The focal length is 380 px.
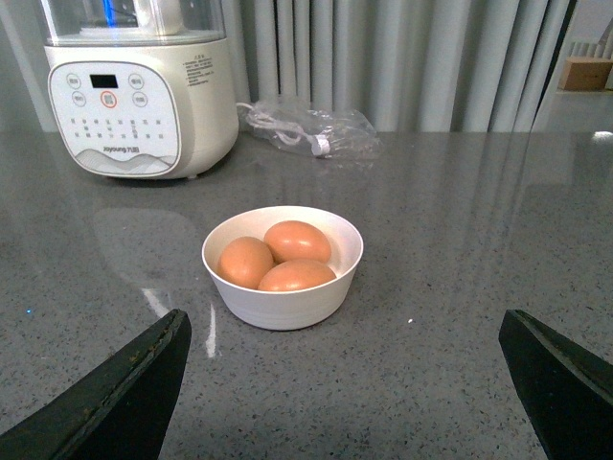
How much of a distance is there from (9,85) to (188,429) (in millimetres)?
799

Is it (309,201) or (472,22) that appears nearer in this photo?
(309,201)

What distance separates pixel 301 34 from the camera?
0.640 meters

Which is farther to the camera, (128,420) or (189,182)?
(189,182)

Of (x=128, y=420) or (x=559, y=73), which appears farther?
(x=559, y=73)

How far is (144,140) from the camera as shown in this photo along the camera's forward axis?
17.41 inches

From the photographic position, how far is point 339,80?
682 mm

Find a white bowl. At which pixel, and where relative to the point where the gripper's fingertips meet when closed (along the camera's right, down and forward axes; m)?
(283, 302), offset (-0.023, 0.020, 0.140)

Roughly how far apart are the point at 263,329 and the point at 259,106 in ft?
1.679

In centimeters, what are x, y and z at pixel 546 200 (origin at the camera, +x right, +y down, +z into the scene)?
(28.5, -4.1, 45.1)

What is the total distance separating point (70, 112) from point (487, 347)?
483 millimetres

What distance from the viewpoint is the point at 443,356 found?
0.814ft

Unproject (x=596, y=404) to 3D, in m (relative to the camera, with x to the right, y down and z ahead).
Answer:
(0.053, 0.031, 0.070)

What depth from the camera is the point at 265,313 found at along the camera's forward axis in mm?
250

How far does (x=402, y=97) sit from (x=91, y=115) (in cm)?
52.2

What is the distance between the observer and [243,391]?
0.227 m

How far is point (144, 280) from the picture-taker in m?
0.323

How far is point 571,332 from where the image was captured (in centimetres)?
26.6
